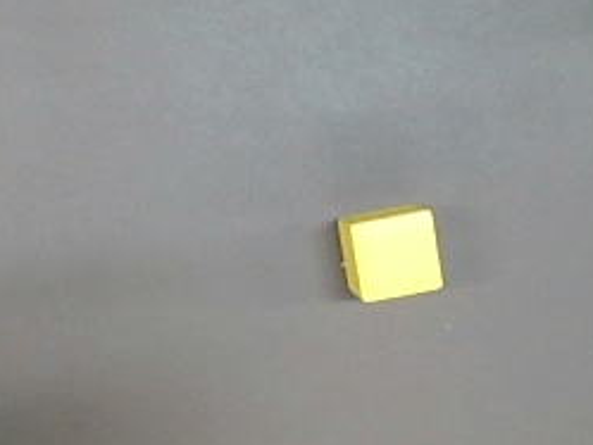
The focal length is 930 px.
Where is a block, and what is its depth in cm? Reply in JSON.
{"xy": [391, 253], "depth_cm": 54.4}
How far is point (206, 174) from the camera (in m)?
0.587
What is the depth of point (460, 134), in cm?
58.1
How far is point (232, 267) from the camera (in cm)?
59.5
